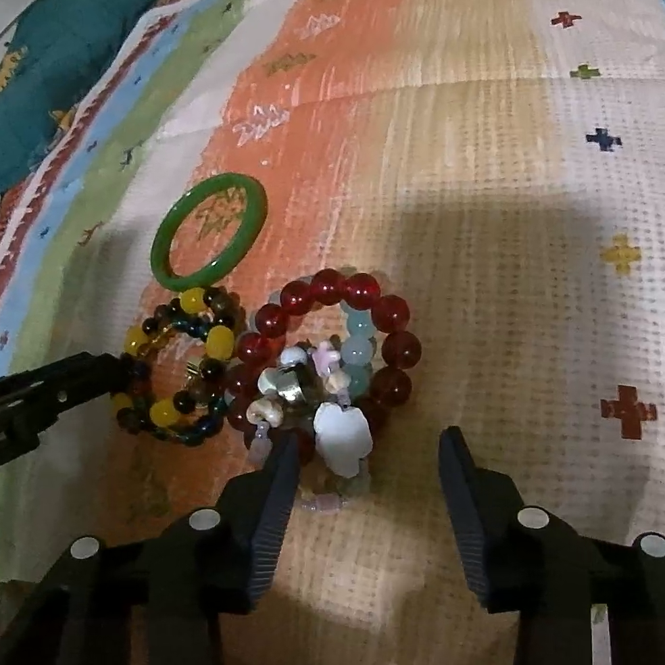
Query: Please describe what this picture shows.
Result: The picture shows a black robotic gripper above several beaded bracelets and a green bangle lying on a colourful patterned cloth.
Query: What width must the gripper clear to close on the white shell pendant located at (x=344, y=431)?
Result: 1.7 centimeters
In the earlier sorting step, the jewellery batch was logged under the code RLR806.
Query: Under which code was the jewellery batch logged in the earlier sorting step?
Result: The code RLR806.
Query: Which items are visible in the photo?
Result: A green bangle, several beaded bracelets, a patterned cloth and black gripper parts are visible.
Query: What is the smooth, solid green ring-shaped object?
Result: It is a green bangle.
